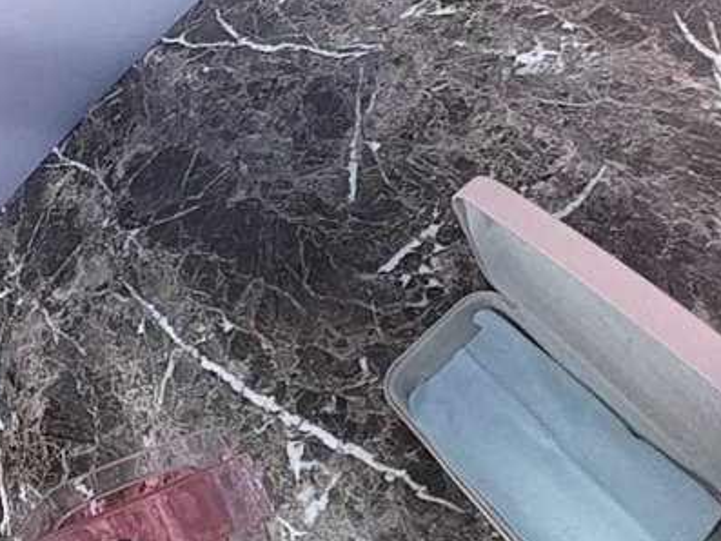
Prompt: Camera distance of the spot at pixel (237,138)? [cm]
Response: 44.0

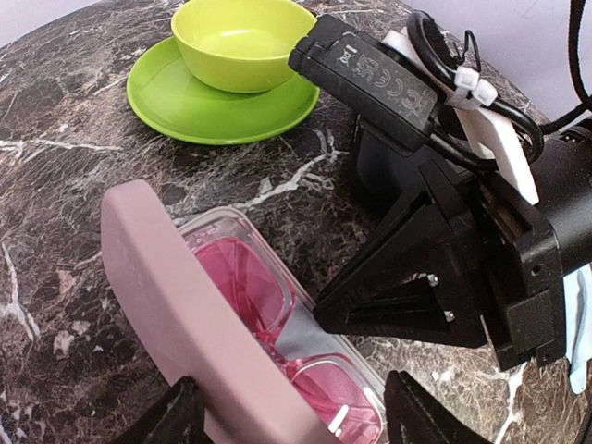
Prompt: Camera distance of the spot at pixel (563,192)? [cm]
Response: 8.3

